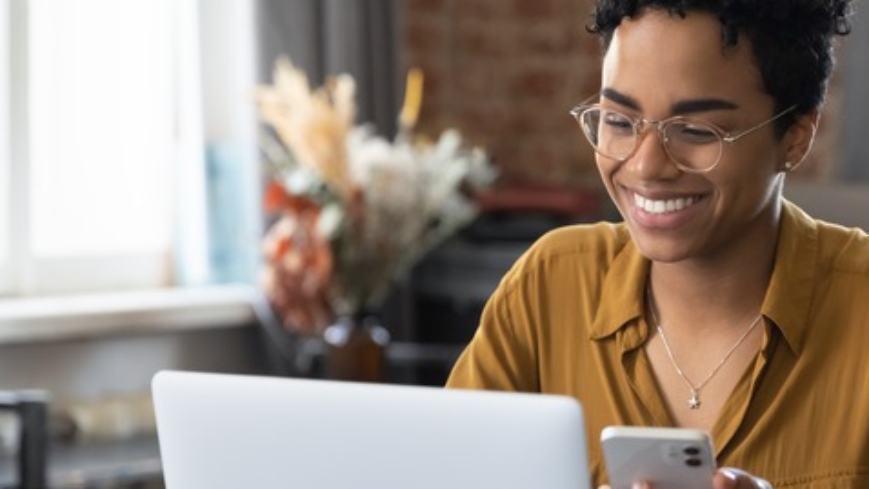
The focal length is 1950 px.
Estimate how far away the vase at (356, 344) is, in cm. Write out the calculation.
Opposite edges: (359, 315), (359, 382)
Actual span: about 14.0 cm
Apparent span = 382 - 315 = 67 px
Depth = focal length * actual span / apparent span = 1950 * 14.0 / 67 = 407.5 cm
